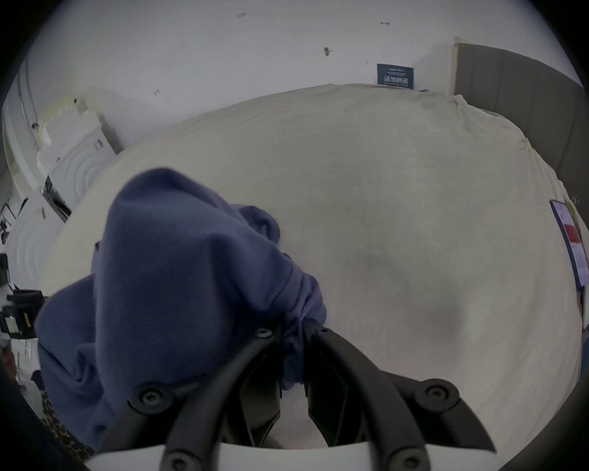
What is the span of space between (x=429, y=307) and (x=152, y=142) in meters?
1.06

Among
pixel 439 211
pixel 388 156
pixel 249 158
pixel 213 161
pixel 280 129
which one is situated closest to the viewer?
pixel 439 211

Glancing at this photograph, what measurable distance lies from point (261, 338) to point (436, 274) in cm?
13.4

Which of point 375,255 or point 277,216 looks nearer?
point 375,255

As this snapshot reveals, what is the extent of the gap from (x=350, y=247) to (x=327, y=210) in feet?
0.15

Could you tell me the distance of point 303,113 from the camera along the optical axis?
0.37 metres

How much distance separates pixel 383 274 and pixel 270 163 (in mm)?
198

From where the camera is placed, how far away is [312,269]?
5.64 inches

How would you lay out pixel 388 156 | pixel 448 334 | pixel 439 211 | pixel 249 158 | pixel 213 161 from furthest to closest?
1. pixel 213 161
2. pixel 249 158
3. pixel 388 156
4. pixel 439 211
5. pixel 448 334

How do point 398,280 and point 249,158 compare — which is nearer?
point 398,280

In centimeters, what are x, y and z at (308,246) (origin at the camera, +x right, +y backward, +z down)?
(1.1, -15.6, 0.9)

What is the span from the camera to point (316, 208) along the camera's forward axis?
0.587 feet

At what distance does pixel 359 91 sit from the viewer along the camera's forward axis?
1.638ft

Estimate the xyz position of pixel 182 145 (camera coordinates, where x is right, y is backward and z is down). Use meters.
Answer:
(-0.301, -0.414, -0.244)

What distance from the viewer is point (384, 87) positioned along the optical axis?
24.14 inches

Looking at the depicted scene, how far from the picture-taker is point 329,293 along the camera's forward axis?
130 mm

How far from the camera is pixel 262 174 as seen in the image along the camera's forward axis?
0.23 meters

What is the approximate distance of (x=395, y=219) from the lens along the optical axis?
15.4cm

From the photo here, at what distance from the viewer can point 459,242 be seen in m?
0.13

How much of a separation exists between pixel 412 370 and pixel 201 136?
0.59 m

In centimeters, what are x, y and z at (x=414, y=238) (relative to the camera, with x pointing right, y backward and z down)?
(10.2, -14.0, 0.2)

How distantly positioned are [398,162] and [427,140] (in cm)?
10.2

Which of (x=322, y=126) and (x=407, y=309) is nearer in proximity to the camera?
(x=407, y=309)
